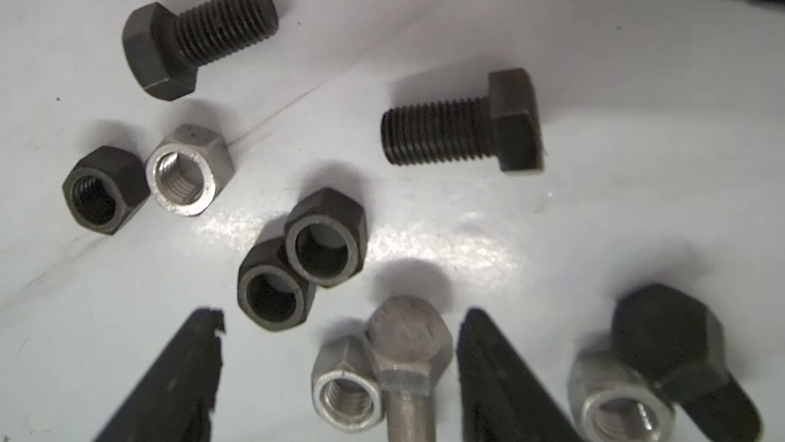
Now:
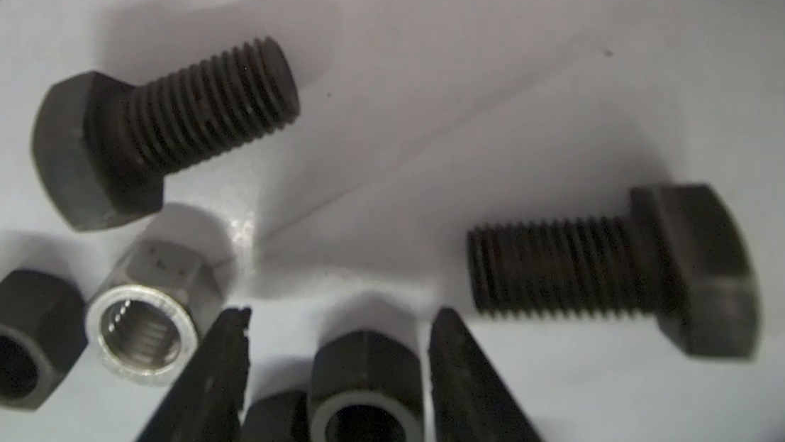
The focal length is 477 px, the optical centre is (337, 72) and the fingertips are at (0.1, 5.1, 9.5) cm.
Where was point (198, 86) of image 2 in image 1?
[215, 10]
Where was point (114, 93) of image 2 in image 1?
[167, 17]
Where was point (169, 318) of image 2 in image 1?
[198, 170]
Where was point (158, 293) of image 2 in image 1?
[192, 149]
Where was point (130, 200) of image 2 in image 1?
[178, 76]
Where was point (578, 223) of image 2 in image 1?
[453, 102]
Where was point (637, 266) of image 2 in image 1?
[475, 120]
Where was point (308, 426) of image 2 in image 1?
[285, 245]
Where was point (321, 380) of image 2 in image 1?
[294, 215]
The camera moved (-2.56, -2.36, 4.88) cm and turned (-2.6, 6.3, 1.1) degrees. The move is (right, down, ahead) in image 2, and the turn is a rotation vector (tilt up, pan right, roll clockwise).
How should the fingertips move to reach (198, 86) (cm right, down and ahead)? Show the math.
Match in image 1: (215, 10)
Lens distortion: small
Corrected for the turn = (215, 10) rotated by (2.6, -6.3, -1.1) degrees = (155, -12)
Parallax in y = -12 - 86 = -98 px
Pixels from centre = -12 - 72 = -84 px
Depth = (focal length · move down - pixels from centre · move ahead) / parallax = (477 · (-2.36) - (-84) · 4.88) / (-98) = (-1125.72 - (-409.92)) / (-98) = -715.8 / (-98) = 7.3 cm
Right of the camera = (x - centre x) · depth / focal length = (198 - 337) · 7.3 / 477 = -2.1 cm
Down from the camera = (y - centre y) · depth / focal length = (86 - 72) · 7.3 / 477 = 0.2 cm
From the fingertips = (right, down, depth) - fingertips = (-2.1, 0.2, 7.3) - (0.1, 5.1, 9.5) = (-2.2, -4.9, -2.2) cm
Between the fingers? no
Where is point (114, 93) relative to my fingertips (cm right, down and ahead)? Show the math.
Match in image 1: (167, 17)
Lens distortion: small
Corrected for the turn = (167, 17) rotated by (2.6, -6.3, -1.1) degrees = (103, -4)
Parallax in y = -4 - 93 = -97 px
Pixels from centre = -4 - 72 = -76 px
Depth = (focal length · move down - pixels from centre · move ahead) / parallax = (477 · (-2.36) - (-76) · 4.88) / (-97) = (-1125.72 - (-370.88)) / (-97) = -754.84 / (-97) = 7.8 cm
Right of the camera = (x - centre x) · depth / focal length = (114 - 337) · 7.8 / 477 = -3.6 cm
Down from the camera = (y - centre y) · depth / focal length = (93 - 72) · 7.8 / 477 = 0.3 cm
From the fingertips = (right, down, depth) - fingertips = (-3.6, 0.3, 7.8) - (0.1, 5.1, 9.5) = (-3.7, -4.8, -1.7) cm
Between the fingers? no
